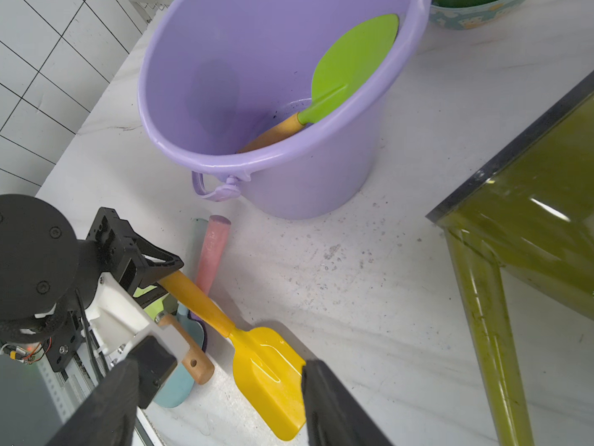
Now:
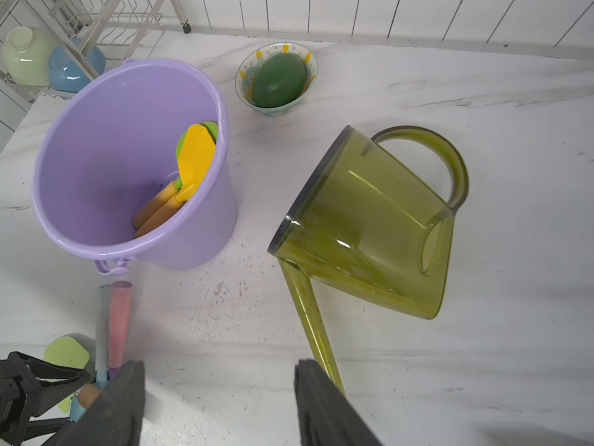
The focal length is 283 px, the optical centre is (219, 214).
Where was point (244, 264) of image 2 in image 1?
[372, 228]
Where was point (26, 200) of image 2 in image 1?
[132, 120]
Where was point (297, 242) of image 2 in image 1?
[497, 207]
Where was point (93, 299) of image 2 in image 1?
[183, 231]
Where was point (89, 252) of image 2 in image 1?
[192, 161]
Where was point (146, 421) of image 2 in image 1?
[221, 372]
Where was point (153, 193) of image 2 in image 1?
[264, 124]
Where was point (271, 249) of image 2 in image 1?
[435, 214]
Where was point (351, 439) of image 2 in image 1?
on the gripper
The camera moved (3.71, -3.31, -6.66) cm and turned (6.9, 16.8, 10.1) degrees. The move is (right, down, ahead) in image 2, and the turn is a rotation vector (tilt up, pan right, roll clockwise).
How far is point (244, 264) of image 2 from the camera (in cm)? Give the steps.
Match in image 1: (372, 228)
Lens distortion: small
Corrected for the turn = (372, 228) rotated by (-6.9, -16.8, -10.1) degrees = (281, 242)
Disparity in x = 281 − 244 = 37 px
Pixels from centre = 281 − 219 = 62 px
Depth = (focal length × move right − pixels from centre × move ahead) / disparity = (283 × 3.71 − 62 × (-6.66)) / 37 = (1049.93 − (-412.92)) / 37 = 1462.85 / 37 = 39.5 cm
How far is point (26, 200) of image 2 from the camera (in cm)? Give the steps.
Match in image 1: (132, 120)
Lens distortion: small, but non-square pixels can throw off triangulation
Depth ≈ 53.4 cm
